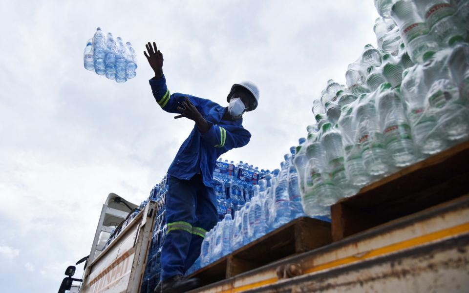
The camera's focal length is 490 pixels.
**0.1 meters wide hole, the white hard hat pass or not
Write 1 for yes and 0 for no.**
0

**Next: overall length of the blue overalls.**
Approximately 1.31 meters.

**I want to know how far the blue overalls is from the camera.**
Approximately 3.63 meters.

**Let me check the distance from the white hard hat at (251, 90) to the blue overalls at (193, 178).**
Approximately 0.93 meters.

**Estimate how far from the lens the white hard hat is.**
Approximately 4.05 meters.

